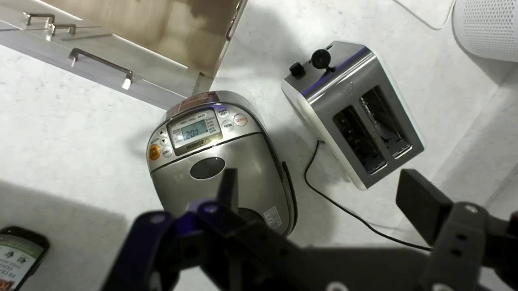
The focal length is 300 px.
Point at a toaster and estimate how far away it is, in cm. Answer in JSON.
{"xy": [338, 88], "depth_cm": 48.8}
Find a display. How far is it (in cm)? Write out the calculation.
Position in the image: (196, 128)
Opposite edges: (182, 134), (206, 125)
Span in pixels = √((206 − 182)² + (134 − 125)²) = 26 px
Real span ≈ 4.3 cm
Distance from the camera = focal length × real span ÷ span in pixels = 300 × 4.3 ÷ 26 = 49.6 cm
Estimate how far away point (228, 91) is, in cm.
63.8
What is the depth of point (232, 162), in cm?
49.4
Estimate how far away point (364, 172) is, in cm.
55.8
